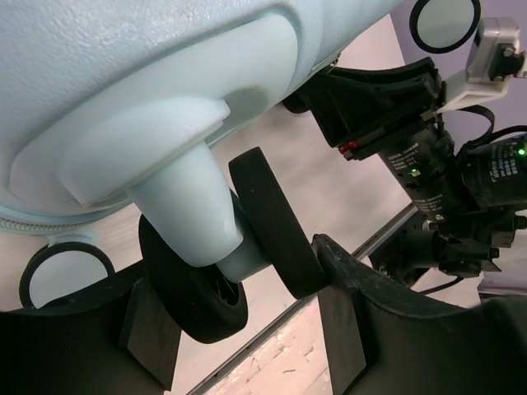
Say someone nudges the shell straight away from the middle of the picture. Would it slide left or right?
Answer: left
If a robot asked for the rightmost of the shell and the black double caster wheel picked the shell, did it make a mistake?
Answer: yes
